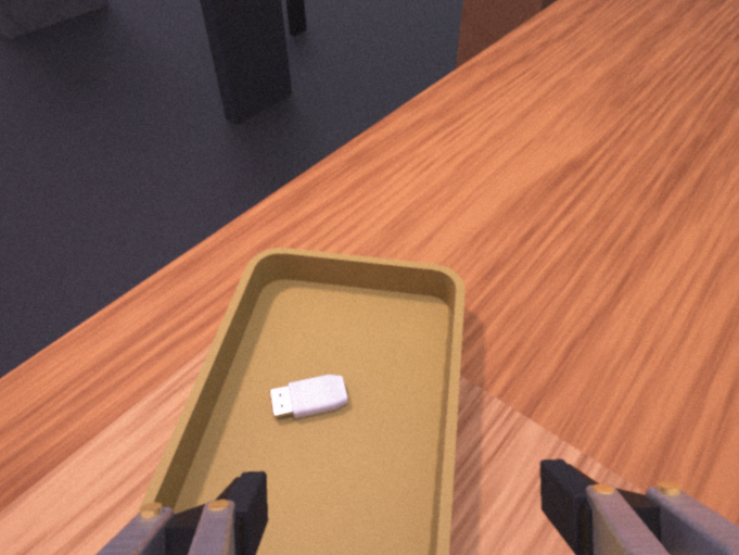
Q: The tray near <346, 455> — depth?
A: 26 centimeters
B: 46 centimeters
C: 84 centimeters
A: A
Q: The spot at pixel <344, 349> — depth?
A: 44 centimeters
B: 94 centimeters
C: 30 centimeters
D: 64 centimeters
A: C
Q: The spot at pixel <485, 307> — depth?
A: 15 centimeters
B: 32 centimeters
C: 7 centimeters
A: B
